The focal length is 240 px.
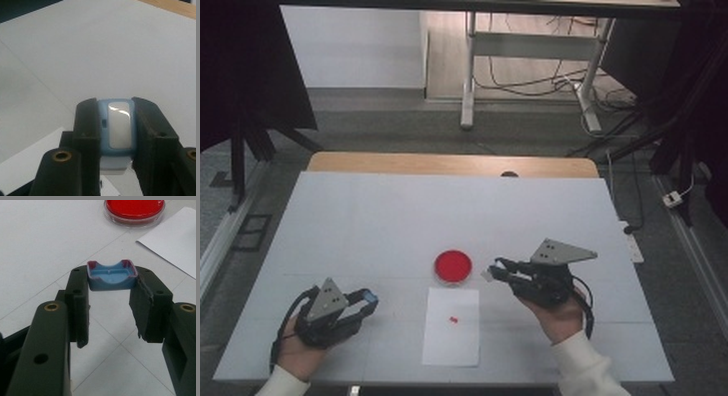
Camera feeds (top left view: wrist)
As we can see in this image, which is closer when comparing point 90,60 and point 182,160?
point 182,160

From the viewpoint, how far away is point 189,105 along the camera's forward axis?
10.96 inches

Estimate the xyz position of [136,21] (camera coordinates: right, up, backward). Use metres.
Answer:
(0.072, 0.144, -0.454)

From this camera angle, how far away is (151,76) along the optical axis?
327 mm

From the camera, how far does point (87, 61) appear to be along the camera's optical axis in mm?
369

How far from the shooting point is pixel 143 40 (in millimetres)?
398

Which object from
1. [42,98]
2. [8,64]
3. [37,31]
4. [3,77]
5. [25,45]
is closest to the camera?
[42,98]

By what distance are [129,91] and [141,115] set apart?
22.2 centimetres

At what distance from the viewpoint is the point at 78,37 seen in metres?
0.43

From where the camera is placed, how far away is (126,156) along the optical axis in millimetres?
89

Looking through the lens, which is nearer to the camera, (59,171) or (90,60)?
(59,171)

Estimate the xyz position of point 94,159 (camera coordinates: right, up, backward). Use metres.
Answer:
(-0.001, -0.020, -0.076)

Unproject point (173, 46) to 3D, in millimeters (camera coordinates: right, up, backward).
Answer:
(118, 81, -377)

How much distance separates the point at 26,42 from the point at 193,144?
0.34 m

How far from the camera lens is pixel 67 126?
0.27 meters

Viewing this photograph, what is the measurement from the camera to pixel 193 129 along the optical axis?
25.2cm

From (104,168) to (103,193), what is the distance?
125 mm

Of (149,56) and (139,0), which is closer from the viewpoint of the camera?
(149,56)

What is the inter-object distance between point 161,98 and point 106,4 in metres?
0.31

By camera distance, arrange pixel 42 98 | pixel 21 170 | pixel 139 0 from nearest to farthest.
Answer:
pixel 21 170 < pixel 42 98 < pixel 139 0

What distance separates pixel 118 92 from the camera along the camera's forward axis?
1.013 feet

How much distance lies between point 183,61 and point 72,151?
30.9cm

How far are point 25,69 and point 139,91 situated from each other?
0.595 ft
